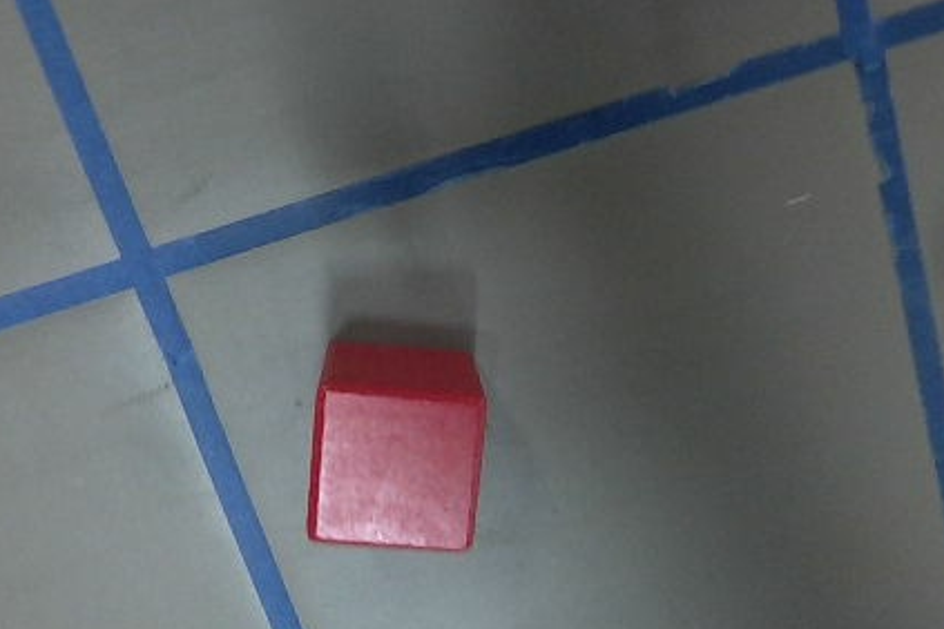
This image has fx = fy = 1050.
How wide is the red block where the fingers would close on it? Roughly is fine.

Around 5 centimeters.

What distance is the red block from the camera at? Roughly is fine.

Around 31 centimeters.

